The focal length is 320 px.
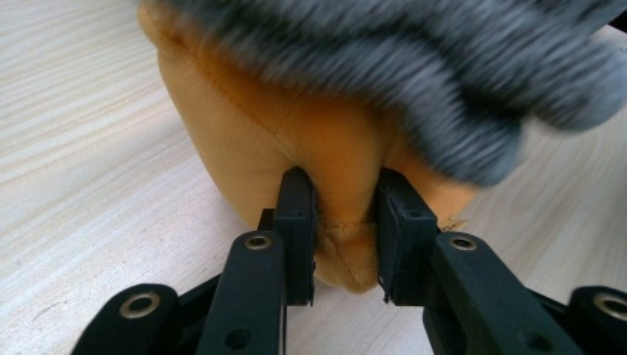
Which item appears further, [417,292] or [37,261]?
[37,261]

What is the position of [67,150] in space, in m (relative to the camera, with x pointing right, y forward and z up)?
(-0.133, 0.172, 0.015)

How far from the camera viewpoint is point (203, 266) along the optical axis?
148mm

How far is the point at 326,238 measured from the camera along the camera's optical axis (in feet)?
0.311

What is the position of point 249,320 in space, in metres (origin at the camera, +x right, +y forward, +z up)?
(-0.010, 0.051, -0.023)

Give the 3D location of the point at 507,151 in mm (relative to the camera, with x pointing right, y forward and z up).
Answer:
(40, 66, 5)

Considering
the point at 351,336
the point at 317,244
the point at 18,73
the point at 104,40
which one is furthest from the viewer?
the point at 104,40

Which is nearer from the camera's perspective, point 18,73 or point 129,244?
point 129,244

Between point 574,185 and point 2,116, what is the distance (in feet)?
1.128

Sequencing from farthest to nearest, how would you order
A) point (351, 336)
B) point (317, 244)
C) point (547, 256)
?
point (547, 256) → point (351, 336) → point (317, 244)

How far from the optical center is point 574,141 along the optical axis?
22.6cm

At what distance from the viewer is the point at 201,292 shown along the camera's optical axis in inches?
2.64

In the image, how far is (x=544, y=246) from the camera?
176mm

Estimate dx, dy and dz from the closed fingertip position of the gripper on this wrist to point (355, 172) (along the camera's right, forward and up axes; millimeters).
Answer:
(2, -27, 9)

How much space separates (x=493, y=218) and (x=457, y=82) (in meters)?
0.144

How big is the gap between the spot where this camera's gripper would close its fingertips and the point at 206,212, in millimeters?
81

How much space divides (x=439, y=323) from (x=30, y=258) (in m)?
0.168

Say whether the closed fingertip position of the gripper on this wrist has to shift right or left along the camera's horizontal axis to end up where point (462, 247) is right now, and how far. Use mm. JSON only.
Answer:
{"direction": "right", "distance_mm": 24}

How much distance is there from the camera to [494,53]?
6.1cm

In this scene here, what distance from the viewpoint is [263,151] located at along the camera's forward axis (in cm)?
9.4

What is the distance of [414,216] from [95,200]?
15.6 cm

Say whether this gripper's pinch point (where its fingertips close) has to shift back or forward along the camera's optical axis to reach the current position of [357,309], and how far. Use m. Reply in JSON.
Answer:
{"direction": "forward", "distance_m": 0.033}

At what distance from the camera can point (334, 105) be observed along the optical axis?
3.65 inches

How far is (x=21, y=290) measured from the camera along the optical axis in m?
0.134

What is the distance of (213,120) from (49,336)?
0.359 feet

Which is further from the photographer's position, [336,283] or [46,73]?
[46,73]

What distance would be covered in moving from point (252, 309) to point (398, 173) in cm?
6.2
